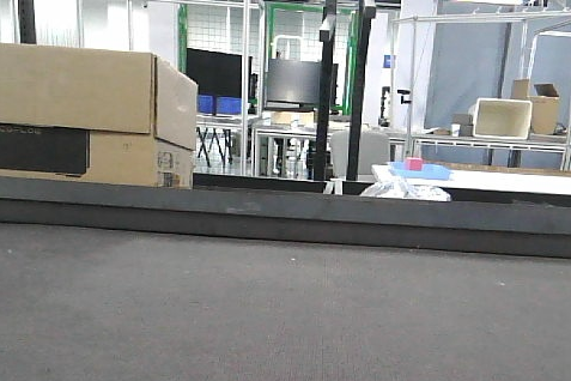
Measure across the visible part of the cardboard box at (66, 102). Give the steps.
Real span ≈ 20.9 cm
Endpoints: (61, 179), (70, 48)
Apparent span = √((70 - 61)² + (179 - 48)²) = 131 px
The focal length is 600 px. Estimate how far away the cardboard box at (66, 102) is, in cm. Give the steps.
Depth = focal length × real span / apparent span = 600 × 20.9 / 131 = 95.7 cm
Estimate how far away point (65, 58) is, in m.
0.948
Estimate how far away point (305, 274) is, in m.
0.810
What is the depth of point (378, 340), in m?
0.610
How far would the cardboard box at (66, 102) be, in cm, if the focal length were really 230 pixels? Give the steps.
Depth = focal length × real span / apparent span = 230 × 20.9 / 131 = 36.7 cm
